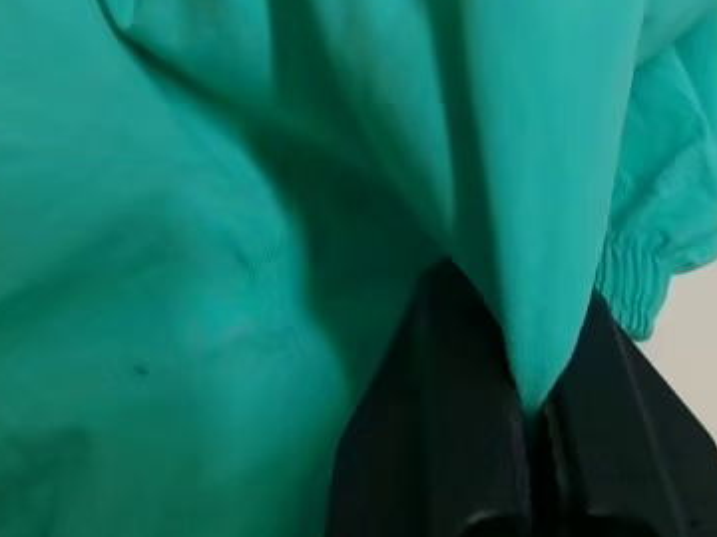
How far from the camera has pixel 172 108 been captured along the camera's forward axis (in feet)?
0.335

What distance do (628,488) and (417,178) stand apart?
0.032m

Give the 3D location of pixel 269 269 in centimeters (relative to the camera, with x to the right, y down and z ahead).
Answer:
(-1.1, 0.0, 10.3)

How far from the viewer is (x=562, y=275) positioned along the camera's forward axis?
0.067 m

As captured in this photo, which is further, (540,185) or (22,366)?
(22,366)

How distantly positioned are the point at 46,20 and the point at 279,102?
33mm

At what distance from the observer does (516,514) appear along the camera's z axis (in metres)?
0.061

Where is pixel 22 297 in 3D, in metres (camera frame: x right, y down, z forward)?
(-0.039, 0.003, 0.094)

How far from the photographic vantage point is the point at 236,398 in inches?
3.76

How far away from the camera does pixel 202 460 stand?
0.093 m

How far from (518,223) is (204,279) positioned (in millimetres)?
47

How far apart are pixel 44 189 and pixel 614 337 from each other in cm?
6.7

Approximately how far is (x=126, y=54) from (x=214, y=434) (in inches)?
1.95

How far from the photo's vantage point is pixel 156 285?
0.099 metres

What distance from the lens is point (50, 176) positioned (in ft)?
0.313

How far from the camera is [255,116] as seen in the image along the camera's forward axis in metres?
0.100

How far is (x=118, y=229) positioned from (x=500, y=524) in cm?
5.9

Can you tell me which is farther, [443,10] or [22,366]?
[22,366]

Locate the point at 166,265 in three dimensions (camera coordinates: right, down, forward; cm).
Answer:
(-2.4, -0.1, 9.9)

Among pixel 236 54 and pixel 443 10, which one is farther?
pixel 236 54

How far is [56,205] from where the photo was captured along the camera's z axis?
95 millimetres
